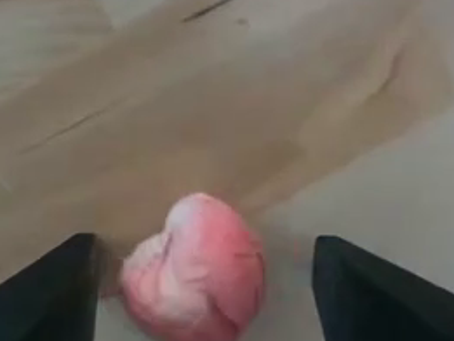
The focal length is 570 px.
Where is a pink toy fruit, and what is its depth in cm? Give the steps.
Location: (195, 282)
Opposite edges: (152, 335), (249, 228)
Apparent size = √((249 − 152)² + (335 − 228)²) = 144 px
Actual size ≈ 2.6 cm
Distance from the camera = focal length × actual size / apparent size = 570 × 2.6 / 144 = 10.3 cm
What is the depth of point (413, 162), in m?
0.108
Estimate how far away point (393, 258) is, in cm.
11.4
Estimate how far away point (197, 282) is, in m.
0.097
